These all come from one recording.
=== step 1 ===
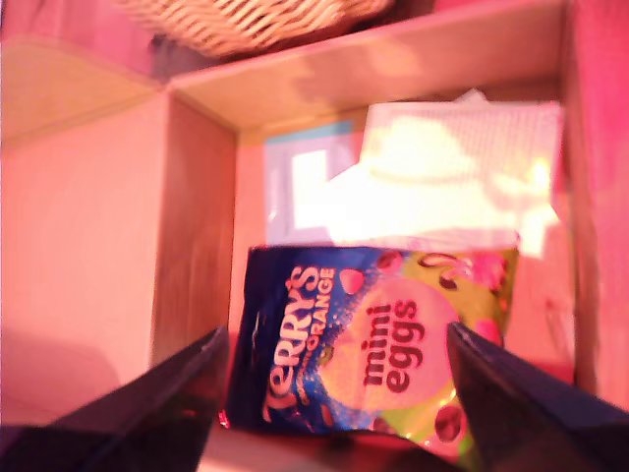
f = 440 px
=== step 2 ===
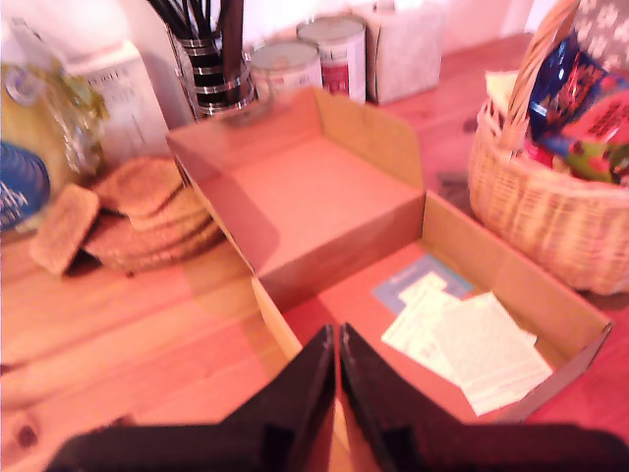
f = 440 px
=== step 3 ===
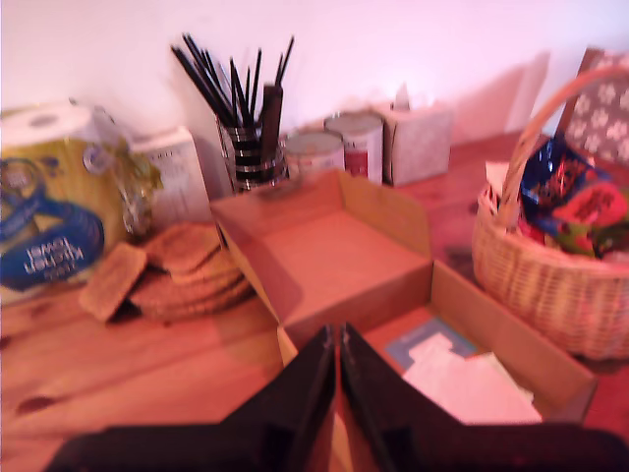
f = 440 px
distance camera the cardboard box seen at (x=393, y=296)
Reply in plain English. That's 49.4 centimeters.
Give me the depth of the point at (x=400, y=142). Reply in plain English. Somewhere near 74.3 centimeters.
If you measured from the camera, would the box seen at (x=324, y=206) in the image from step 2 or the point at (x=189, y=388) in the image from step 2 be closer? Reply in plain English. The point at (x=189, y=388) in the image from step 2 is nearer.
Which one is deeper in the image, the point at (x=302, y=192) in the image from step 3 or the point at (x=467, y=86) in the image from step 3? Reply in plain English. I'd go with the point at (x=467, y=86) in the image from step 3.
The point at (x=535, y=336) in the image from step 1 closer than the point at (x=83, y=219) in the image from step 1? yes
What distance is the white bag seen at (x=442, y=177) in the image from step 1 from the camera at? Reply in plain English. Looks like 23.7 centimeters.
